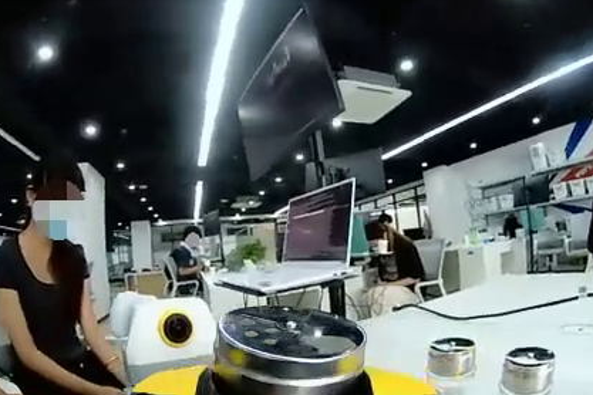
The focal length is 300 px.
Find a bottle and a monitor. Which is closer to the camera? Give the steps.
Bottle: pixel (516, 391), depth ≈ 13.8 cm
Monitor: pixel (317, 232), depth ≈ 86.2 cm
Depths: 13.8 < 86.2
Answer: bottle
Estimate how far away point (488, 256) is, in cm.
277.9
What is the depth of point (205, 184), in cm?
581.2
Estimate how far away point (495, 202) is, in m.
4.372
